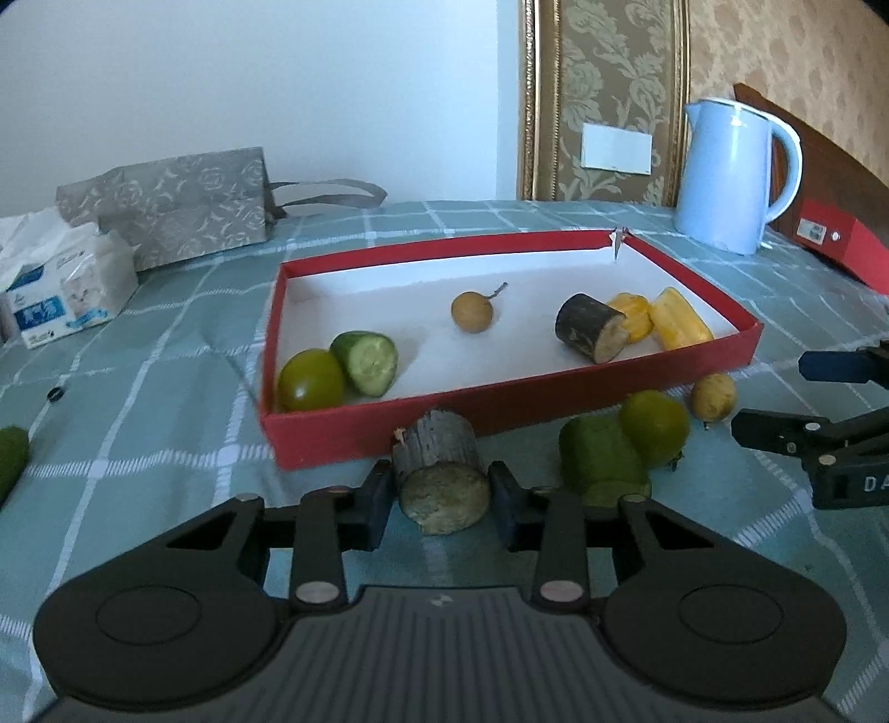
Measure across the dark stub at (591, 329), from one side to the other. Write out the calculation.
True span ≈ 3.5 cm
Edge pixels: (578, 353), (606, 303)
Apparent span = √((606 − 578)² + (353 − 303)²) = 57 px
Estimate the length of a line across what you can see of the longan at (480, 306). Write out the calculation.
True span ≈ 2.5 cm
Edge pixels: (477, 291), (485, 329)
Apparent span = √((485 − 477)² + (329 − 291)²) = 39 px
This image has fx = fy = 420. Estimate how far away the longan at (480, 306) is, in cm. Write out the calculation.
Distance from the camera = focal length × true span ÷ apparent span = 420 × 2.5 ÷ 39 = 26.9 cm
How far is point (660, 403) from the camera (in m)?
0.169
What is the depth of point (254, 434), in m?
0.194
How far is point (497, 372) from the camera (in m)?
0.236
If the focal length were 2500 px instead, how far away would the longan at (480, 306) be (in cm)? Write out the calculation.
Distance from the camera = focal length × true span ÷ apparent span = 2500 × 2.5 ÷ 39 = 160.3 cm
